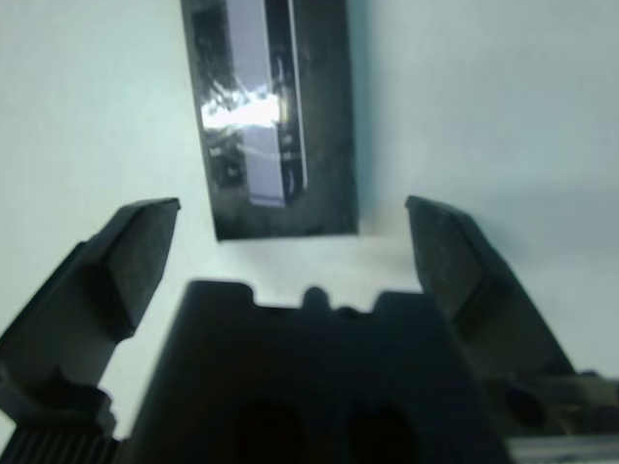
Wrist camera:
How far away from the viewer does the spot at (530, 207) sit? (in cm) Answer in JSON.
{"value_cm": 11.2}
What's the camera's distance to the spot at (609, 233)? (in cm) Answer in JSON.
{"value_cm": 10.8}
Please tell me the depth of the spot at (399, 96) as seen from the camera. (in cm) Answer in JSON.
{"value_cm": 11.1}
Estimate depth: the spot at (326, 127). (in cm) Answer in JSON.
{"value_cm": 10.4}
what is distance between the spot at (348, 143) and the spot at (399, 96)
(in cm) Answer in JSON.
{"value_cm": 2.8}
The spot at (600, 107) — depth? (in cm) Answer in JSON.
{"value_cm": 10.2}
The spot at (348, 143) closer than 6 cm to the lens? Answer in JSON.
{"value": false}
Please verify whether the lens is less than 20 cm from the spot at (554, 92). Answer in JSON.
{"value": true}
